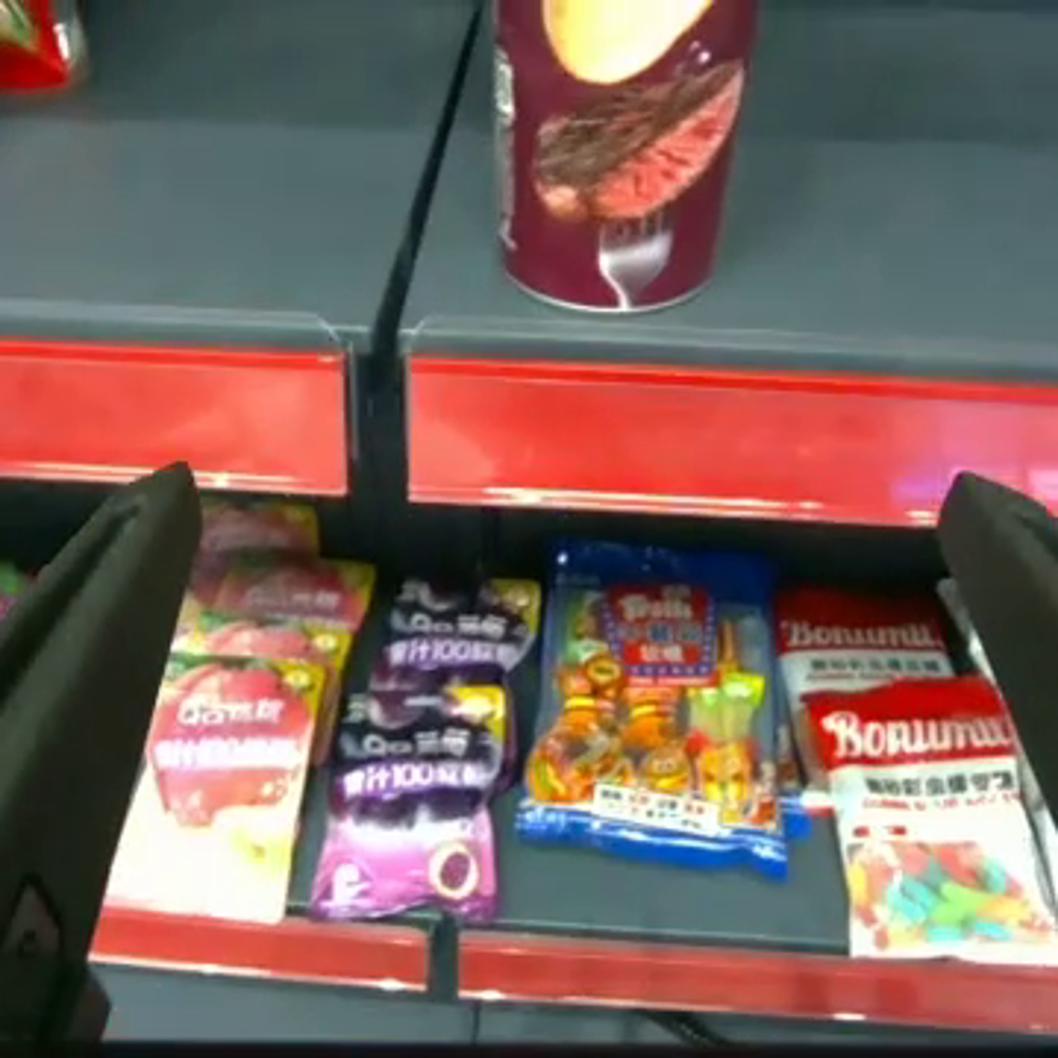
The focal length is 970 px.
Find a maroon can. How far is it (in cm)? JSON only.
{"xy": [627, 148], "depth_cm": 23.9}
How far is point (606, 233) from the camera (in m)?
0.255
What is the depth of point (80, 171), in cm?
33.6
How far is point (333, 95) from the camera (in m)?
0.380
